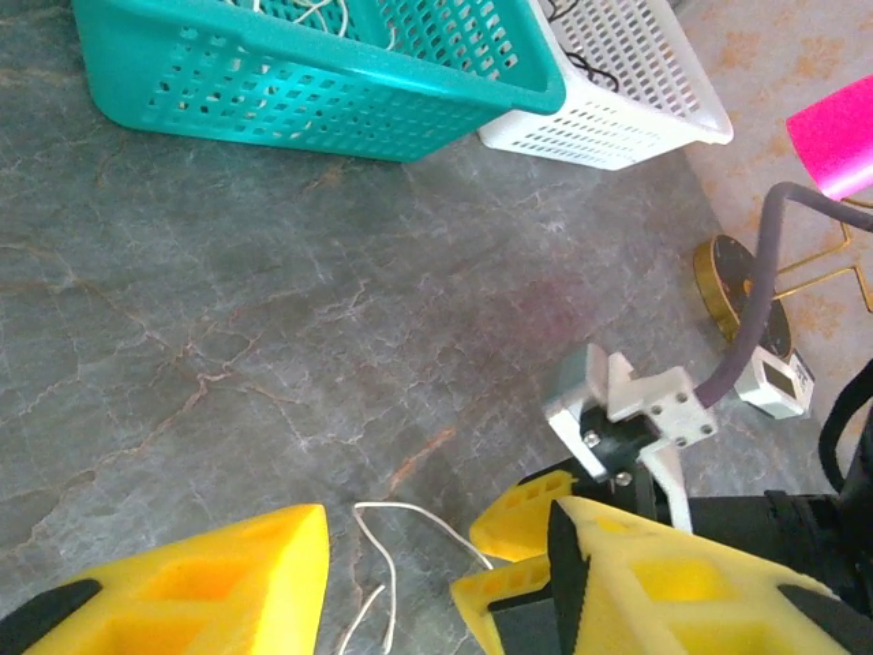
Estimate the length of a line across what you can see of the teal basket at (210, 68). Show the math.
True size ≈ 24.1 cm
Edges: (89, 80), (561, 80)
Size in the image = 561 - 89 = 472 px
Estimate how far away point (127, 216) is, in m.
0.243
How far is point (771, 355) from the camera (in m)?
0.546
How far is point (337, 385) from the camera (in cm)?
27.2
